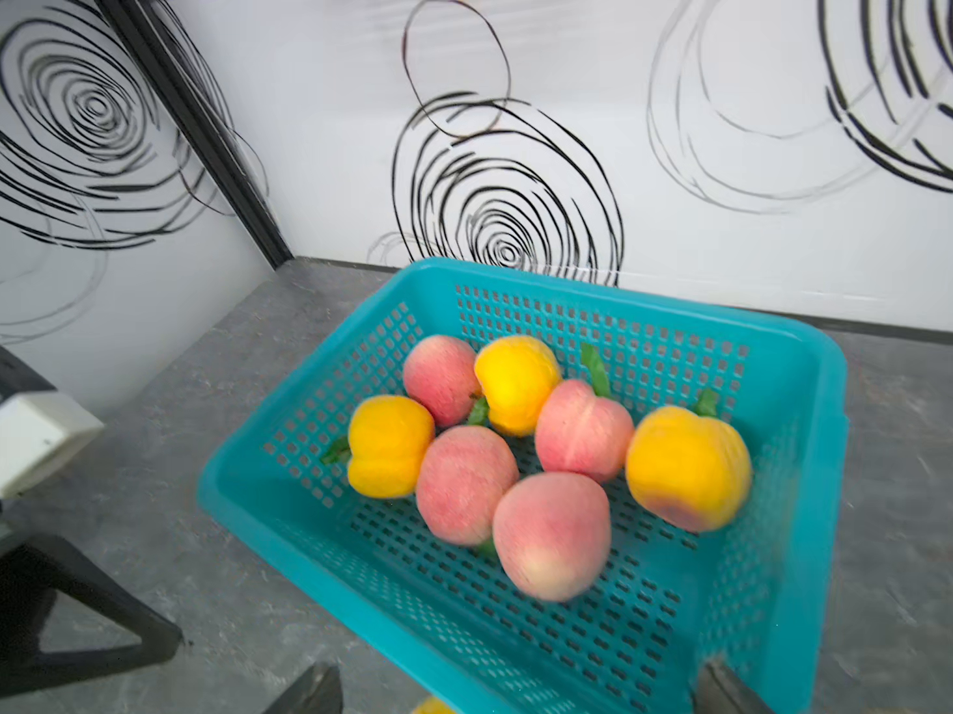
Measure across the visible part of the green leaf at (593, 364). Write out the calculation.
Physical size ≈ 4.1 cm
Edges: (584, 343), (608, 398)
Apparent size = √((608 − 584)² + (398 − 343)²) = 60 px
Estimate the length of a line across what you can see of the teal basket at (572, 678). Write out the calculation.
Physical size ≈ 35.9 cm
Edges: (206, 467), (828, 577)
Apparent size = √((828 − 206)² + (577 − 467)²) = 632 px
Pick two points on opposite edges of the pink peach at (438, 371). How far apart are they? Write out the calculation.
Physical size ≈ 6.7 cm
Edges: (414, 347), (472, 404)
Apparent size = √((472 − 414)² + (404 − 347)²) = 81 px
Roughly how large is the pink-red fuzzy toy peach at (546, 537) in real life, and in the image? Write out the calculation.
Physical size ≈ 7.2 cm
Edges: (493, 537), (610, 537)
Apparent size = 610 − 493 = 117 px
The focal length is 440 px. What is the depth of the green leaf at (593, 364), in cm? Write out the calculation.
Distance from the camera = focal length × physical size / apparent size = 440 × 4.1 / 60 = 30.1 cm
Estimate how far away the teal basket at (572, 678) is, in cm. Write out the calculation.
Distance from the camera = focal length × physical size / apparent size = 440 × 35.9 / 632 = 25.0 cm
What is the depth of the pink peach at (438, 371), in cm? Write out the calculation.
Distance from the camera = focal length × physical size / apparent size = 440 × 6.7 / 81 = 36.4 cm
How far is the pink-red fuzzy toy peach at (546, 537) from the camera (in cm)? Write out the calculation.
Distance from the camera = focal length × physical size / apparent size = 440 × 7.2 / 117 = 27.1 cm
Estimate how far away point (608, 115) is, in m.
0.410
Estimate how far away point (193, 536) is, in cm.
39.6
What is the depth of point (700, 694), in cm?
9.0
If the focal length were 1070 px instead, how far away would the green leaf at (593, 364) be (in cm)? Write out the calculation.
Distance from the camera = focal length × physical size / apparent size = 1070 × 4.1 / 60 = 73.1 cm
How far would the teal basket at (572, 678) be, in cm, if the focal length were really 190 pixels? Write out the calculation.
Distance from the camera = focal length × physical size / apparent size = 190 × 35.9 / 632 = 10.8 cm
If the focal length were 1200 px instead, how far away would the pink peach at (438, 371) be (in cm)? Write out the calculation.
Distance from the camera = focal length × physical size / apparent size = 1200 × 6.7 / 81 = 99.3 cm
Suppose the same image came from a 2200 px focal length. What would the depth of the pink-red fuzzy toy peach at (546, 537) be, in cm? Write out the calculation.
Distance from the camera = focal length × physical size / apparent size = 2200 × 7.2 / 117 = 135.4 cm
